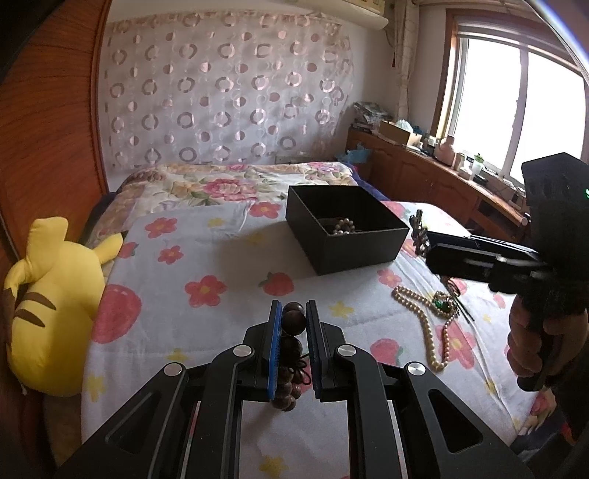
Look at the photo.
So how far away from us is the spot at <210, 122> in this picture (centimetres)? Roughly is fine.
161 cm

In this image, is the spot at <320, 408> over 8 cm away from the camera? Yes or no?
yes

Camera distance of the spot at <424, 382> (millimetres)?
57 mm

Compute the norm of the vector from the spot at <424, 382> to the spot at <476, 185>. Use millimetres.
1606 mm

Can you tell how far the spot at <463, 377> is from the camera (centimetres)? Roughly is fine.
16 cm

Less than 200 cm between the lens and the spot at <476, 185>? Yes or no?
yes

